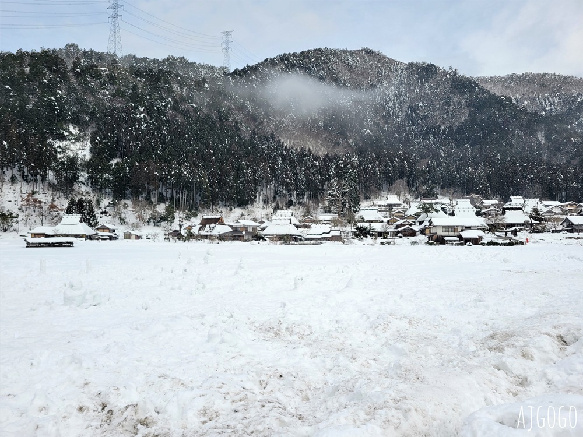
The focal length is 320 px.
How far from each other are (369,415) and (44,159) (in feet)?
300

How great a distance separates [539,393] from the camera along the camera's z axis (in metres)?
4.24

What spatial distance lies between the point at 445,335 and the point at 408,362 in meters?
2.16

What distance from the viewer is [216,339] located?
21.5 feet

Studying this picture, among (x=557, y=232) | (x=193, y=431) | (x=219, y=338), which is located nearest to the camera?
(x=193, y=431)

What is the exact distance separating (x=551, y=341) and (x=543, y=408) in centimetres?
297

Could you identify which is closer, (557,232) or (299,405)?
(299,405)

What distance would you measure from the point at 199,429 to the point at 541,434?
3.58 m

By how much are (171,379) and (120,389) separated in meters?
0.71

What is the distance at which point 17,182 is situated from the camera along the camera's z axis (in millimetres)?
70750

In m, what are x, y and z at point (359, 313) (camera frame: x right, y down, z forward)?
(1.82, 2.54, 8.55)

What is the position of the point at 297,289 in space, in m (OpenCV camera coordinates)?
(0.22, 2.60, 11.70)

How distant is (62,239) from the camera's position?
4056 cm

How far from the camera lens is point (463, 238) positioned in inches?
2136

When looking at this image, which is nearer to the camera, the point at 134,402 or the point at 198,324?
the point at 134,402

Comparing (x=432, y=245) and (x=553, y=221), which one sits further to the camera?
(x=553, y=221)

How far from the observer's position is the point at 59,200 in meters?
71.2

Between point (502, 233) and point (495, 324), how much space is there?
63737 mm

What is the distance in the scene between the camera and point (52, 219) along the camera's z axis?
63344mm

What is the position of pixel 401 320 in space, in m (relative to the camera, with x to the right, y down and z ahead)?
(2.75, 2.55, 7.94)

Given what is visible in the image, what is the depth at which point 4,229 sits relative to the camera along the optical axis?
5469 cm

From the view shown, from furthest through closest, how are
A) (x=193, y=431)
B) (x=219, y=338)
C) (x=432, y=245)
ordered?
(x=432, y=245), (x=219, y=338), (x=193, y=431)

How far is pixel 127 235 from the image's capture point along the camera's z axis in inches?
2469
